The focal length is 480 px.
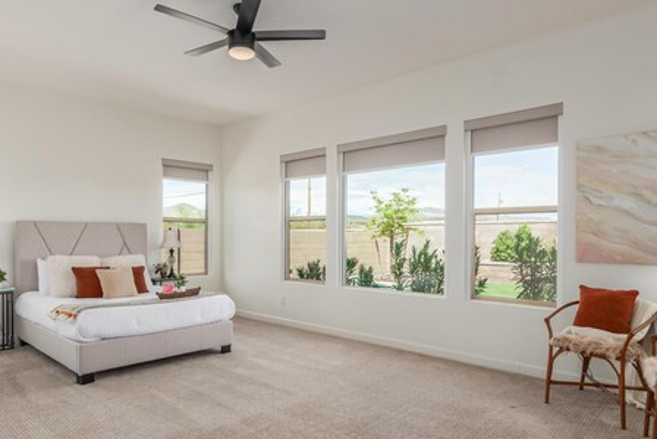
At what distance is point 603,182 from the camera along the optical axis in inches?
150

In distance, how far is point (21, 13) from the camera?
3.65 meters

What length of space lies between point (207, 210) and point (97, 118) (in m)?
2.03

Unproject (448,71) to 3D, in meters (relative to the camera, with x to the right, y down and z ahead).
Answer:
(1.20, -1.49, 4.80)

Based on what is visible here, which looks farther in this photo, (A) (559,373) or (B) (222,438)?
(A) (559,373)

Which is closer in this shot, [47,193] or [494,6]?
[494,6]

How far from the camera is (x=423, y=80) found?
501 cm

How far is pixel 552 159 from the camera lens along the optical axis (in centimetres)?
425

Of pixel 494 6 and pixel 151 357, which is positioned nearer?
pixel 494 6

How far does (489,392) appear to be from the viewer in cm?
376

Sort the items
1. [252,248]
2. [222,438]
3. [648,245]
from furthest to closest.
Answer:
[252,248]
[648,245]
[222,438]

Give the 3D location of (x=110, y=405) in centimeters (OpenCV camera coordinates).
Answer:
(-157, 134, 340)

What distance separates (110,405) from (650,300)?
13.3 ft

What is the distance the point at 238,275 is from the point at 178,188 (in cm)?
156

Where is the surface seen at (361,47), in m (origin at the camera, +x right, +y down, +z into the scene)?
(0.30, -1.59, 4.41)

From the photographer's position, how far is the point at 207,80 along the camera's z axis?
17.1 feet

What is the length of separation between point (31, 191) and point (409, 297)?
4490mm

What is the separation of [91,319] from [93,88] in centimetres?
298

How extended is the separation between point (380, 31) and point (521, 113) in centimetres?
146

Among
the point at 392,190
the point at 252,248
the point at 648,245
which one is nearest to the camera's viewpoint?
the point at 648,245

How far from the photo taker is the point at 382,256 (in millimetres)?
5559

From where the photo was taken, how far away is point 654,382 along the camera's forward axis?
2690 mm

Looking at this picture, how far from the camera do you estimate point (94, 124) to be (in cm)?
598
